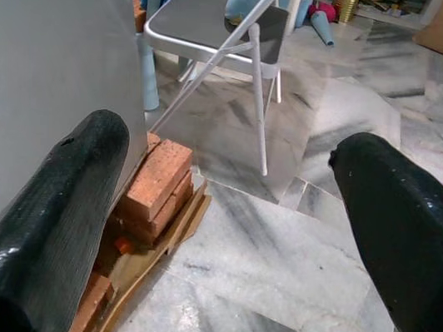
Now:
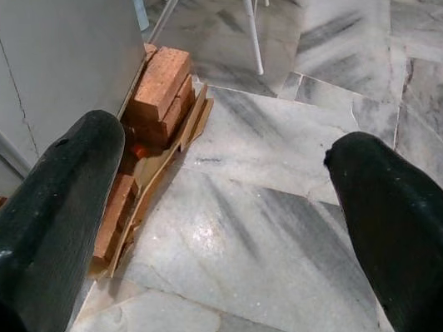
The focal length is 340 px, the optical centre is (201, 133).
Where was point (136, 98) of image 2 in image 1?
[129, 195]
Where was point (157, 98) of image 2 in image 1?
[151, 198]
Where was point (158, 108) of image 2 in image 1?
[150, 209]
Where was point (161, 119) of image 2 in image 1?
[151, 219]
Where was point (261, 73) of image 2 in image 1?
[264, 174]
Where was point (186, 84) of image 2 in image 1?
[184, 181]
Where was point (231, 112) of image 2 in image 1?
[228, 214]
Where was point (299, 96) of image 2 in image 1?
[301, 206]
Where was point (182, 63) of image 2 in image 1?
[184, 161]
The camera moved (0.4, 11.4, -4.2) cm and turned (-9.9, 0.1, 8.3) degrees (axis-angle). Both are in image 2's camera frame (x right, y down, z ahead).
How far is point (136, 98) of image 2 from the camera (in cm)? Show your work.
In image 1: (129, 195)
Lens distortion: small
With the camera's turn undone = (129, 195) rotated by (9.9, -0.1, -8.3) degrees = (135, 145)
Parallax in y = 145 - 98 = 47 px
Pixels from centre = 145 - 133 = 12 px
Depth = (focal length * move down - pixels from centre * move ahead) / parallax = (340 * 11.4 - 12 * (-4.2)) / 47 = (3876 - (-50.4)) / 47 = 3926.4 / 47 = 83.5 cm
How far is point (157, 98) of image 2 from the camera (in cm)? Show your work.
In image 1: (151, 198)
Lens distortion: small
With the camera's turn undone = (151, 198) rotated by (9.9, -0.1, -8.3) degrees = (157, 145)
Parallax in y = 145 - 98 = 47 px
Pixels from centre = 145 - 133 = 12 px
Depth = (focal length * move down - pixels from centre * move ahead) / parallax = (340 * 11.4 - 12 * (-4.2)) / 47 = (3876 - (-50.4)) / 47 = 3926.4 / 47 = 83.5 cm
